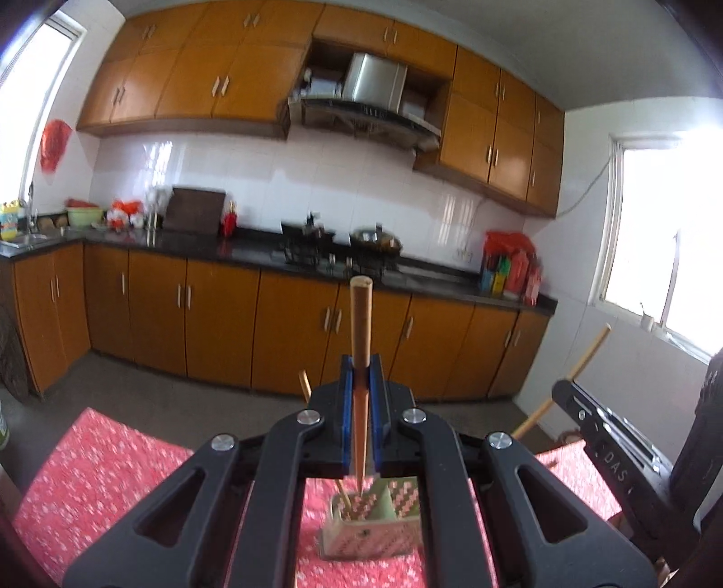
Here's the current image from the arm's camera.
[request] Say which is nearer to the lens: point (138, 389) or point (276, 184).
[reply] point (138, 389)
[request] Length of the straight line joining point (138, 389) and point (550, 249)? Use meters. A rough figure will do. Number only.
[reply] 2.9
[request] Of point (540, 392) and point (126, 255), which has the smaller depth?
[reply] point (126, 255)
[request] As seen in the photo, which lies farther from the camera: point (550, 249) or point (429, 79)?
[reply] point (550, 249)
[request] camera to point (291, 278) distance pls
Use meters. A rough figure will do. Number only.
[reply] 1.3
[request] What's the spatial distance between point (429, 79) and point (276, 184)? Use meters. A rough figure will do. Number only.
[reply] 1.3
